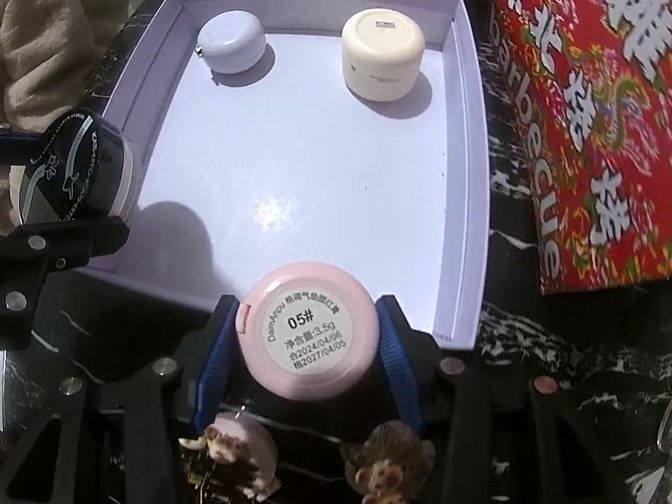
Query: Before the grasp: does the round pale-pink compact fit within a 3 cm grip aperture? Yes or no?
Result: no
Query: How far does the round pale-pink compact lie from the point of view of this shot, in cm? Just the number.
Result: 10.3
